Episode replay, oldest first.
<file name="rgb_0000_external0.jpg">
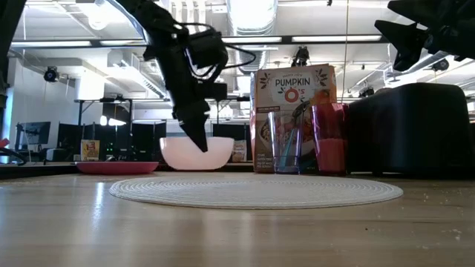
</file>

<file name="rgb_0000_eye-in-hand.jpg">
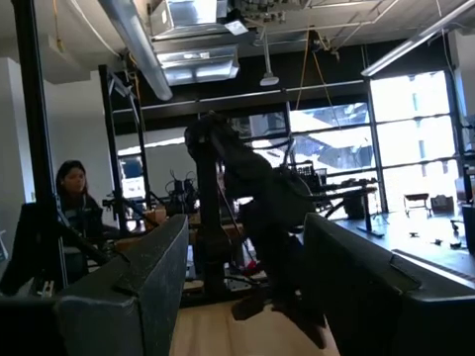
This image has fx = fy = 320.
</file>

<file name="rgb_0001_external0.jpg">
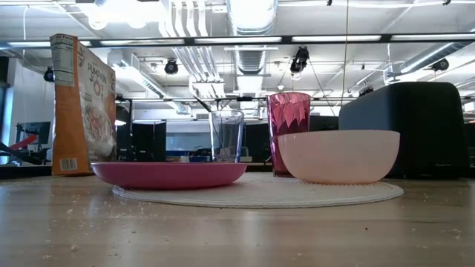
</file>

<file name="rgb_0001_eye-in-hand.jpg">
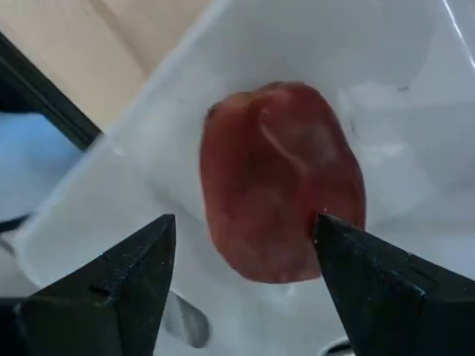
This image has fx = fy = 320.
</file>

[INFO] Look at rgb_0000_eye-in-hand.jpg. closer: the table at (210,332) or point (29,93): the table at (210,332)
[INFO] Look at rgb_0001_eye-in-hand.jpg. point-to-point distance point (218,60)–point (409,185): 0.1 m
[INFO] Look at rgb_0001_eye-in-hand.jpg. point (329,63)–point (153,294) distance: 0.1 m
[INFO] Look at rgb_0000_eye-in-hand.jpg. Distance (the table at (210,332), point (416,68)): 5.3 m
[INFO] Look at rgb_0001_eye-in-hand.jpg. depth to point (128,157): 0.2 m
